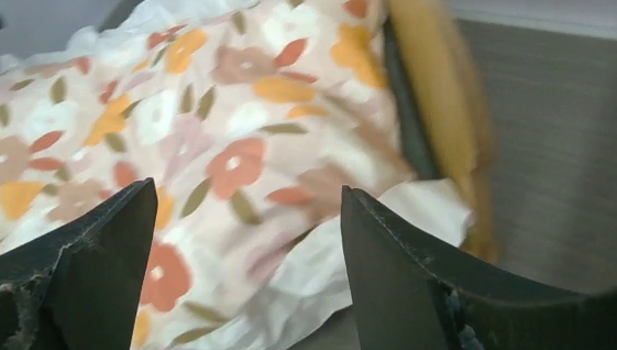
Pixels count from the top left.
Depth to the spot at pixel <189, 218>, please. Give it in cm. It's 35.3 cm away.
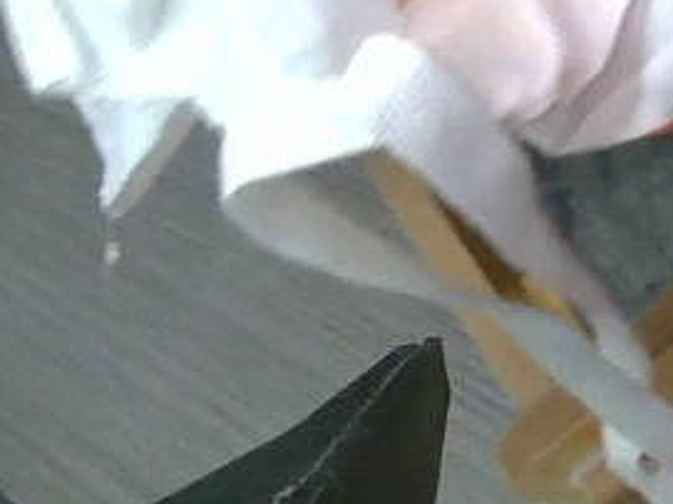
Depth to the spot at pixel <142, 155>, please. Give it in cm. It's 15.3 cm away.
